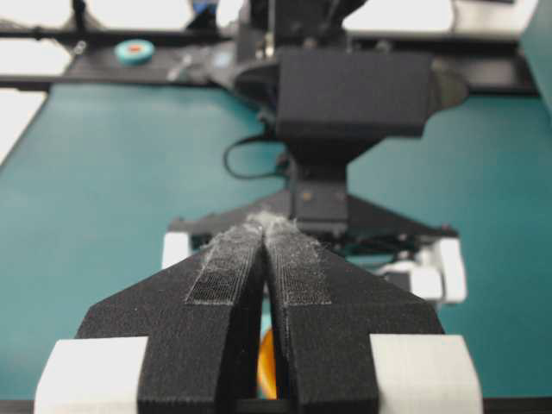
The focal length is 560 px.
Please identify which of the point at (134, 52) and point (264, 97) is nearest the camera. Point (264, 97)
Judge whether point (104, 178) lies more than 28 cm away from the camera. Yes
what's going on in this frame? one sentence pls A wrist-camera view looks past dark gripper fingers with white pads at a teal work surface, with another dark robot arm or gripper facing it and an orange object partly hidden behind the near fingers.
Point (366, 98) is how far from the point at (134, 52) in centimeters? 70.3 cm
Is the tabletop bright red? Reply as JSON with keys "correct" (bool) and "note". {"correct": false, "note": "The tabletop is teal, not bright red."}
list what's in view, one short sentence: Near gripper fingers, a second dark robot arm or gripper with white tips, a cable, an orange object, a small round teal-and-orange item and a work surface.
